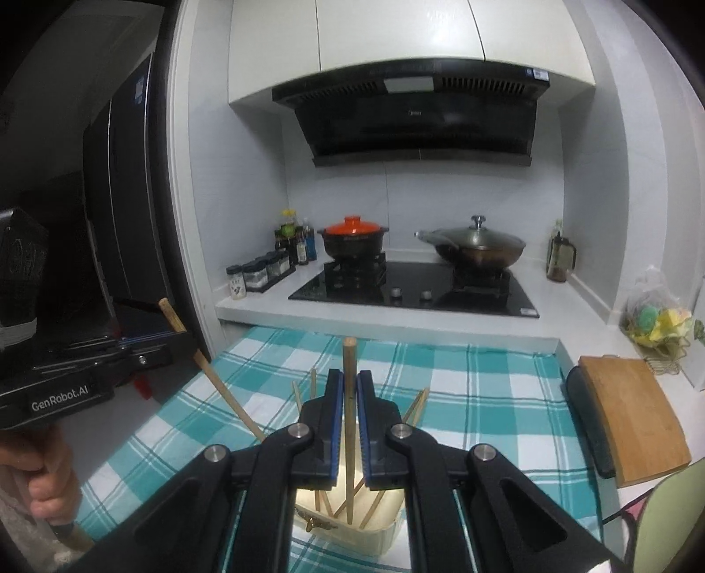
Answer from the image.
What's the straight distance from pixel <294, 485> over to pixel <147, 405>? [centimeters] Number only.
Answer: 204.9
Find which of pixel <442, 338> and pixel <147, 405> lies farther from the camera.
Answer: pixel <147, 405>
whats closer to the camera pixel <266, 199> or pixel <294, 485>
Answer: pixel <294, 485>
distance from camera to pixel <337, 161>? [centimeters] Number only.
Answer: 100.3
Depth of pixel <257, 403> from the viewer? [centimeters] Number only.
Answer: 50.9
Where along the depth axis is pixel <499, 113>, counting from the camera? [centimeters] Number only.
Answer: 63.4
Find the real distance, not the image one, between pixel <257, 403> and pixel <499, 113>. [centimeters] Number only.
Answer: 110.4
